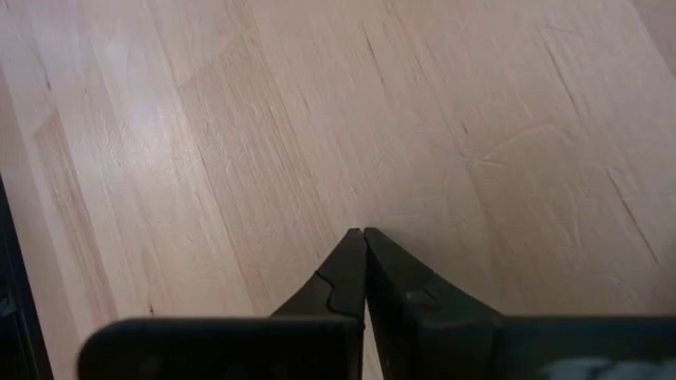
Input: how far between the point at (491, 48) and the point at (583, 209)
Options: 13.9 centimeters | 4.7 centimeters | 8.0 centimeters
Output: 4.7 centimeters
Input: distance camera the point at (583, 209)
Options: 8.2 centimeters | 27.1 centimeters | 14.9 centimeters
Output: 8.2 centimeters
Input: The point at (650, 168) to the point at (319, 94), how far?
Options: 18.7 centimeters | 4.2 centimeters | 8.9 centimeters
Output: 8.9 centimeters
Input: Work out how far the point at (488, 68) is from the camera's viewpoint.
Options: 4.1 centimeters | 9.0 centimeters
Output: 9.0 centimeters
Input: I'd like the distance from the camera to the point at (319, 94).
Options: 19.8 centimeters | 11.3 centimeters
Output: 11.3 centimeters
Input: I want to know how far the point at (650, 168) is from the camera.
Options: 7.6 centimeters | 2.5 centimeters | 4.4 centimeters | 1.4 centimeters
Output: 7.6 centimeters
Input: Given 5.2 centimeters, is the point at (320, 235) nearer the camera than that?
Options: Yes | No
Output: No
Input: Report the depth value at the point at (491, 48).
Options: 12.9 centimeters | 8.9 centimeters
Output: 8.9 centimeters
